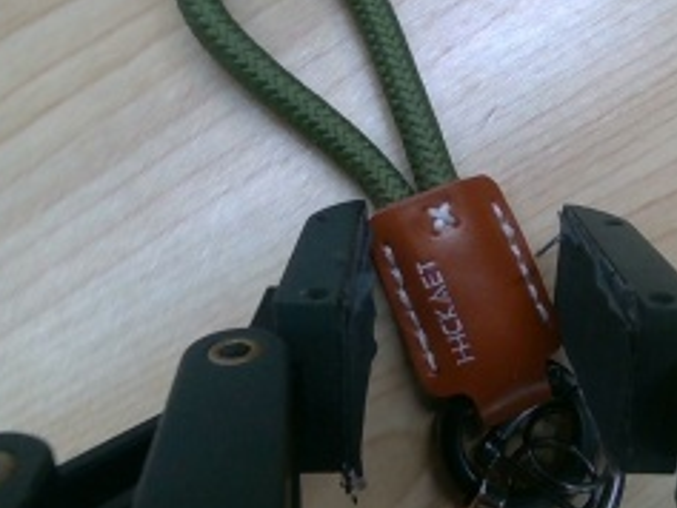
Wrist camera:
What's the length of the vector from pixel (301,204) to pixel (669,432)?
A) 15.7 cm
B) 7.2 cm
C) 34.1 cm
B
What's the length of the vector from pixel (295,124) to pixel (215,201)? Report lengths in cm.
2.0 cm.
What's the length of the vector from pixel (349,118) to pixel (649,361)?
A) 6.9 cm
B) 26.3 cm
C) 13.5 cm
A
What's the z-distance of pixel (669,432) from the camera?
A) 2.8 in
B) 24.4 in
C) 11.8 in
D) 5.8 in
A
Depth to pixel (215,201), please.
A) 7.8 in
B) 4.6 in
B
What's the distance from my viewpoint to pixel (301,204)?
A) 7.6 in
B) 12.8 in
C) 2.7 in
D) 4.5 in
D
